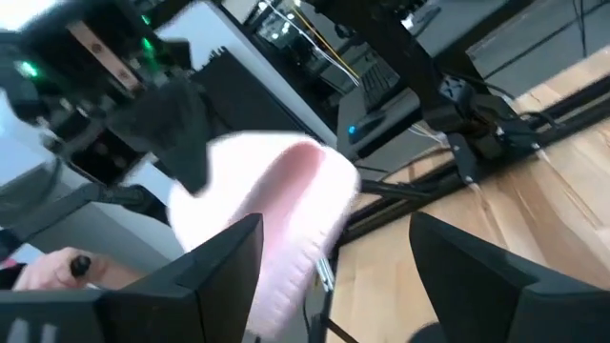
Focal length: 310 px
How far ahead, along the approach direction, is the pink slide near x=286, y=200 from the gripper fingers? Answer: About 4.7cm.
left/right distance from the fingertips to the pink slide near x=286, y=200 Answer: Left: 2.3cm.
